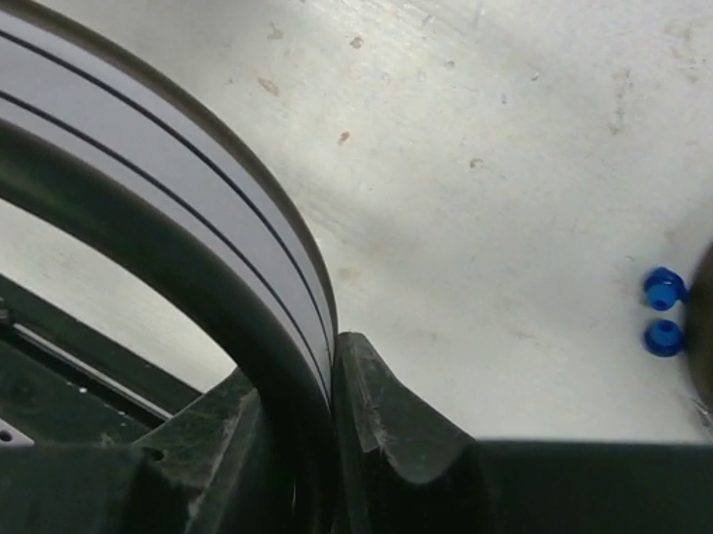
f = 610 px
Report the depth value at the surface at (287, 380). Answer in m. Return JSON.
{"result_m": 0.090}
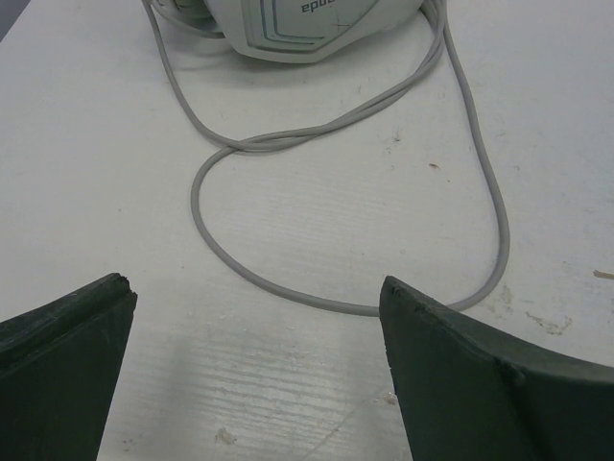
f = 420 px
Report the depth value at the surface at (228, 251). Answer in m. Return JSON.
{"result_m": 0.212}
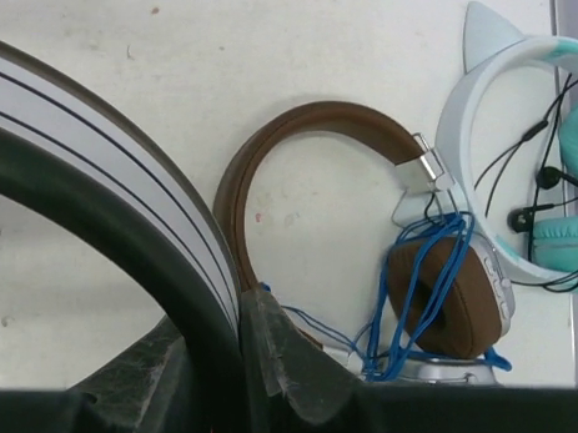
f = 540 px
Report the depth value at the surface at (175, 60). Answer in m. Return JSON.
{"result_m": 0.305}
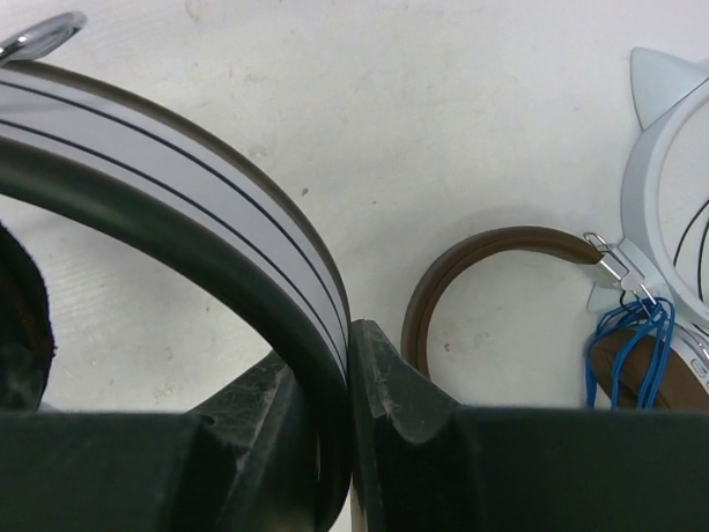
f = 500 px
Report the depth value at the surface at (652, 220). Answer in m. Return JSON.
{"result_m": 0.301}
